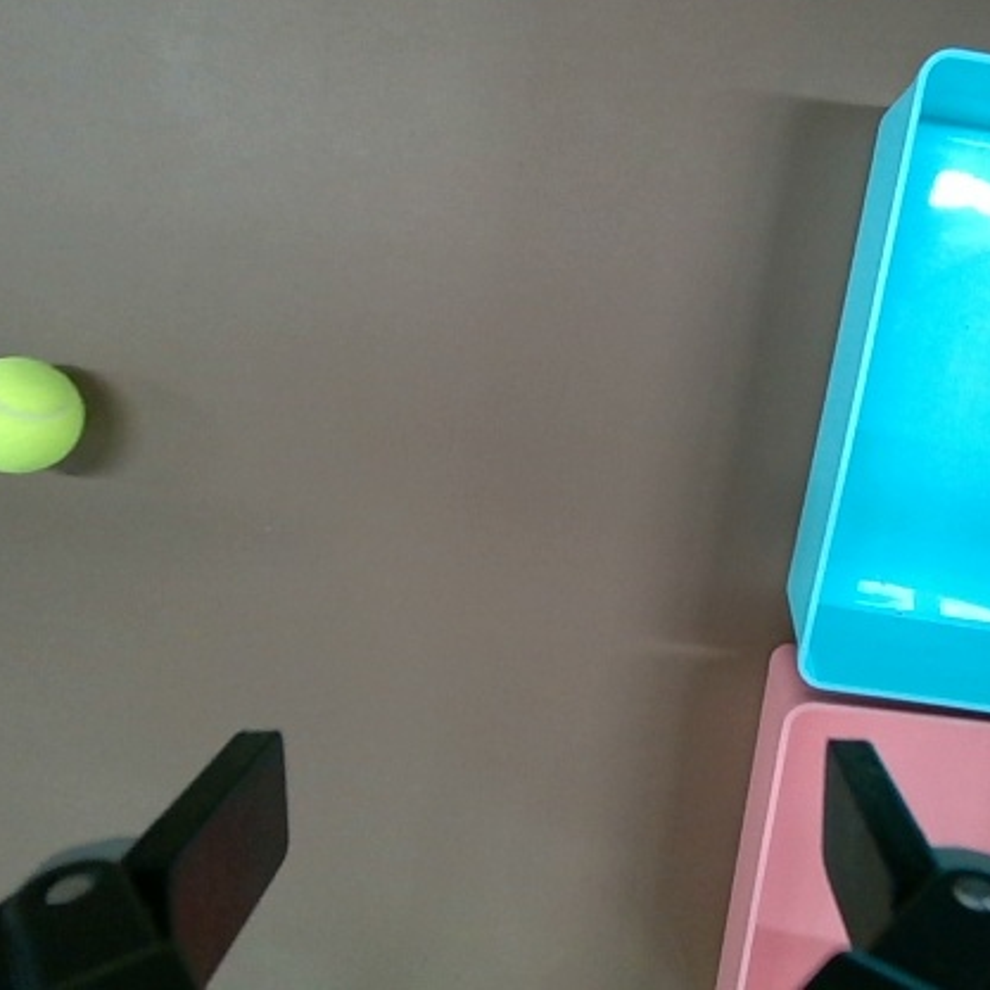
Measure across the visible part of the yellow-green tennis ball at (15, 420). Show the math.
Physical size ≈ 6.6 cm
Endpoints: (15, 357), (15, 473)
Apparent size = 473 - 357 = 116 px
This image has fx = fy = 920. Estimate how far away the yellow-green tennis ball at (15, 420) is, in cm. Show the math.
Depth = focal length * physical size / apparent size = 920 * 6.6 / 116 = 52.3 cm
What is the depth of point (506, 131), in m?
0.531
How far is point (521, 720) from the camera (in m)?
0.592
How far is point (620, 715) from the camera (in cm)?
59.1
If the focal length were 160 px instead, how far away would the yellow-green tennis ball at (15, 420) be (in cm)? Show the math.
Depth = focal length * physical size / apparent size = 160 * 6.6 / 116 = 9.1 cm
